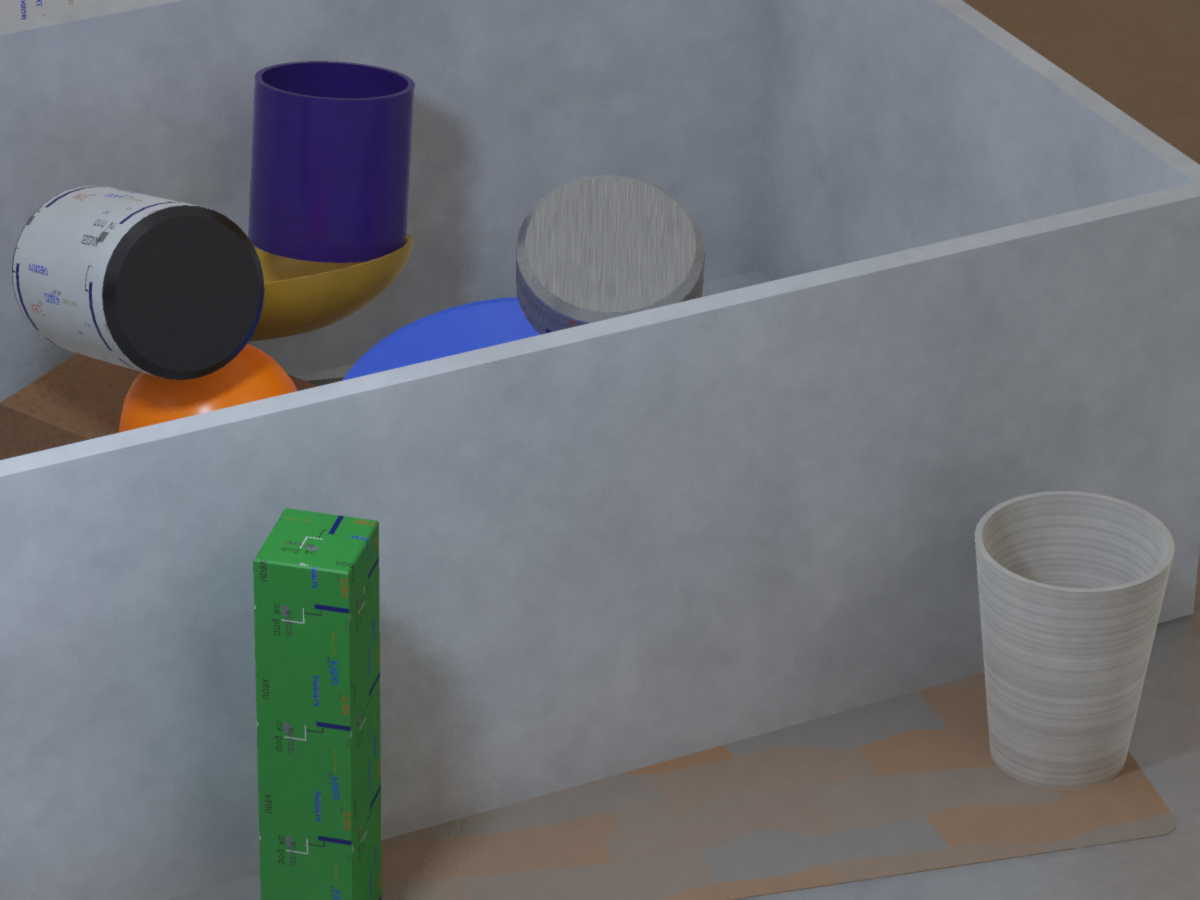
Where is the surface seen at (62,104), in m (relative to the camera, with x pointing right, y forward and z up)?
(-0.255, 2.194, 0.164)

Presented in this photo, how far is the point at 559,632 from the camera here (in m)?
1.97

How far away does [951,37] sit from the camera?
86.92 inches

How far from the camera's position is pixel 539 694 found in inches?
78.01

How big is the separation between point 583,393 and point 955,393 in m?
0.19

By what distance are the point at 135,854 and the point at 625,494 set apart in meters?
0.26

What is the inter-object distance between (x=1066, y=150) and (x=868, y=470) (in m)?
0.22

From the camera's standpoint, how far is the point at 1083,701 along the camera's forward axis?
199.1 centimetres

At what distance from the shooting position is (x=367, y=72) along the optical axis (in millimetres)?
2191

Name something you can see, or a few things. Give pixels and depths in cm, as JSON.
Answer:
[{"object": "mug", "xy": [330, 161], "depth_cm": 213.4}, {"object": "cup", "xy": [1067, 630], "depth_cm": 196.8}]

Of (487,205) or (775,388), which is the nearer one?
(775,388)

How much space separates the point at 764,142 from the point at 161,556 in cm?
64.0

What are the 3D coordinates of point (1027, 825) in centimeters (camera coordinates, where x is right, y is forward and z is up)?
(18.4, 199.4, -16.2)

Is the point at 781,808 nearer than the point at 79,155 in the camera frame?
Yes

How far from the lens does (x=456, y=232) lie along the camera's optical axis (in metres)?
2.34

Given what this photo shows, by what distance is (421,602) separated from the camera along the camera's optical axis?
192.8 centimetres

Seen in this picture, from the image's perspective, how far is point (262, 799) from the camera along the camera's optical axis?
1869mm
